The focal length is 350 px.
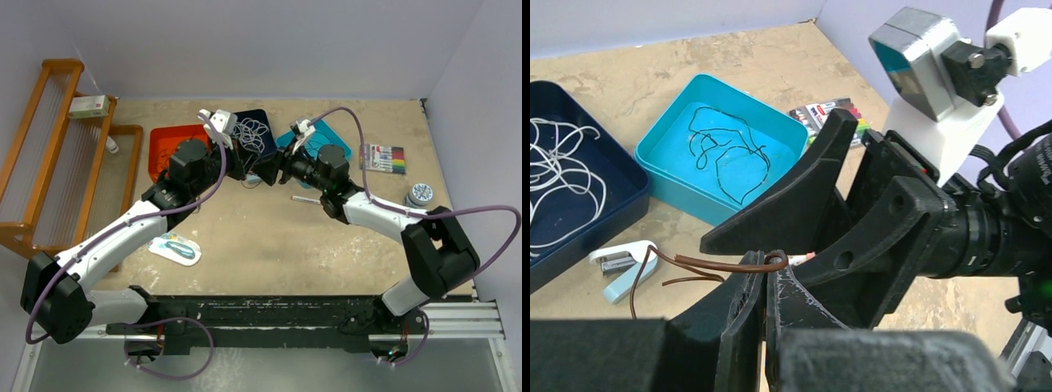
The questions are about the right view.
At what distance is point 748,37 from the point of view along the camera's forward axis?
2.214 feet

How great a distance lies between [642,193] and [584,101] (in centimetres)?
19.7

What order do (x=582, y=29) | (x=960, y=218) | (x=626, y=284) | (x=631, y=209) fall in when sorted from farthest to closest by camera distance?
(x=582, y=29) → (x=631, y=209) → (x=626, y=284) → (x=960, y=218)

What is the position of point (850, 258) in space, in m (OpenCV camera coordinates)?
(0.026, 0.028, 0.156)

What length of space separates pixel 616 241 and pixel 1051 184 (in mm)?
394

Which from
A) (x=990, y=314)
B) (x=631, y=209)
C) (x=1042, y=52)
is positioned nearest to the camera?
(x=1042, y=52)

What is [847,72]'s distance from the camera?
0.742 m

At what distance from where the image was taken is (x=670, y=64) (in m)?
0.561

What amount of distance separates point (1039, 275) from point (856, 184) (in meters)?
0.130

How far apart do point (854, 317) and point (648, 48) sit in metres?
0.552

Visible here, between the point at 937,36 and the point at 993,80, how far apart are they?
0.092 feet

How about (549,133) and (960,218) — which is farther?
(549,133)

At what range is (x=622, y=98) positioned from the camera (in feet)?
1.616

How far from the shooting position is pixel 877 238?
14.6 cm

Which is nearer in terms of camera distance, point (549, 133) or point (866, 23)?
point (549, 133)

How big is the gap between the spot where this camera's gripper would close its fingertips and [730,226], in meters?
0.071

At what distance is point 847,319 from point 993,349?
1.498 ft

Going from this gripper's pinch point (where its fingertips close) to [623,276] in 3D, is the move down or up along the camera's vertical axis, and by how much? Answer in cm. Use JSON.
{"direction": "down", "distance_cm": 5.6}

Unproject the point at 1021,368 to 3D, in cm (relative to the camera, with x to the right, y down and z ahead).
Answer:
(33.6, 24.9, 50.6)

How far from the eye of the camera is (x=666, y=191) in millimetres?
415

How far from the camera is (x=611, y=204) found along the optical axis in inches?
15.91

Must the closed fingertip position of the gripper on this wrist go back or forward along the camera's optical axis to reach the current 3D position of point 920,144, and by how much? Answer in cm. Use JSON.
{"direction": "forward", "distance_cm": 2.5}

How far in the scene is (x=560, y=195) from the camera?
38.7cm

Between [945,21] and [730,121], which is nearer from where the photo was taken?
[945,21]

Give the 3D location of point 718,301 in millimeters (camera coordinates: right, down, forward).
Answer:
(-19, 27, 88)

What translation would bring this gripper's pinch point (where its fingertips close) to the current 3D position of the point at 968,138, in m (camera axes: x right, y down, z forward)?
(0.088, -0.052, 0.007)

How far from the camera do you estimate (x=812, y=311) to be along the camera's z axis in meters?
0.082
